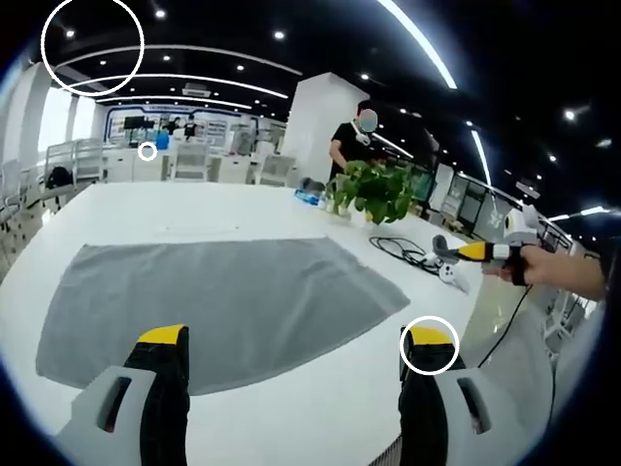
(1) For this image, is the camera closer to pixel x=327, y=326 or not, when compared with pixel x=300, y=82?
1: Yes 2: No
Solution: 1
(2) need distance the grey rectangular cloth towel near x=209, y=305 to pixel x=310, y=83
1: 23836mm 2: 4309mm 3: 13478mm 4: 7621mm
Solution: 2
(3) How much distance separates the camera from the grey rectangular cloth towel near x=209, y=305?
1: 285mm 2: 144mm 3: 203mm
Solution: 1
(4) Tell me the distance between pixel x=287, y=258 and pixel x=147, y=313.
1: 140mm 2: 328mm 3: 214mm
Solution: 2
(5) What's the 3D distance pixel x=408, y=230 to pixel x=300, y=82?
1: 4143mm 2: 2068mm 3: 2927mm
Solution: 1
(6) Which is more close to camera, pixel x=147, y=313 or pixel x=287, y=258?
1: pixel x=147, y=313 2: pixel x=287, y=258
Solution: 1
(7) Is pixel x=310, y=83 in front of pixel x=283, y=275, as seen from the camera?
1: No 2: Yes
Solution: 1
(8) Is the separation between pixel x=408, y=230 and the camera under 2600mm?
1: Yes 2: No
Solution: 1
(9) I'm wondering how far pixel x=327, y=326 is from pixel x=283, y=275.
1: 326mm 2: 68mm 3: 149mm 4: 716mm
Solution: 3
